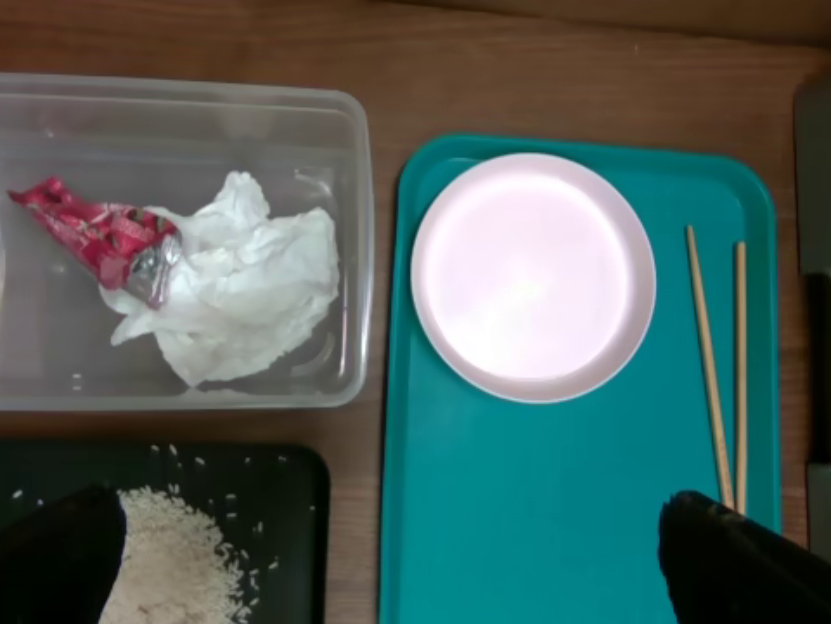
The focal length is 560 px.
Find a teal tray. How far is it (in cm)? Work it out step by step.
Position in the image: (528, 487)
Edges: (388, 378), (776, 387)
Size in the image = √((776 − 388)² + (387 − 378)²) = 388 px
True size ≈ 30.6 cm
Depth = focal length × true size / size in the image = 560 × 30.6 / 388 = 44.2 cm
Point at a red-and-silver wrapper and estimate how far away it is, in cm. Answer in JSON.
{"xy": [118, 236], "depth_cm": 35.7}
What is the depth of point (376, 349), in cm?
42.1
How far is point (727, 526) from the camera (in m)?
0.079
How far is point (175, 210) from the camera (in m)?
0.415
